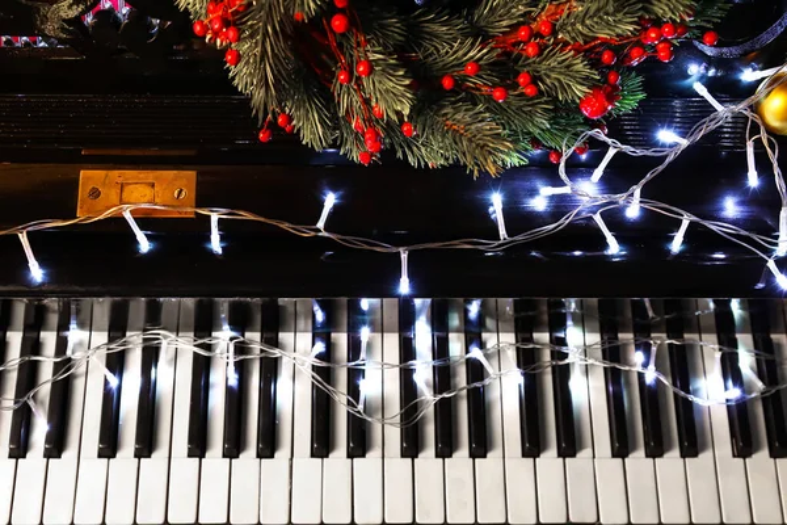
- the string light at 30,259 width estimate (centimeters): 0.5
- the black piano key at 268,381 real width (centimeters): 1.2
- the black piano key at 268,381 tip-to-tip length (centimeters): 11.8
- the metal plate on wood tip-to-tip length (centimeters): 8.1
- real distance the string light at 30,259 to the black piano key at 268,381 (centimeters): 19.4
